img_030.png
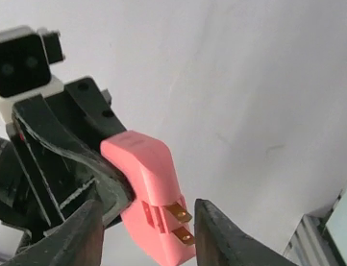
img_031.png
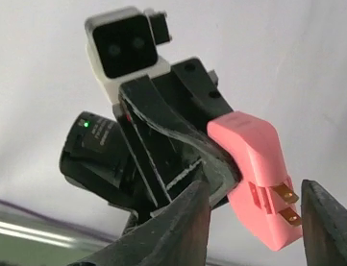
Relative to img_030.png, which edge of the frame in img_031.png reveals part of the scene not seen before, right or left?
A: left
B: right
A: left
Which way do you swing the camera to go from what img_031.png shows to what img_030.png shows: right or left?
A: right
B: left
A: right
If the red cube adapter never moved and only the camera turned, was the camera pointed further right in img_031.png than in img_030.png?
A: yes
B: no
B: no
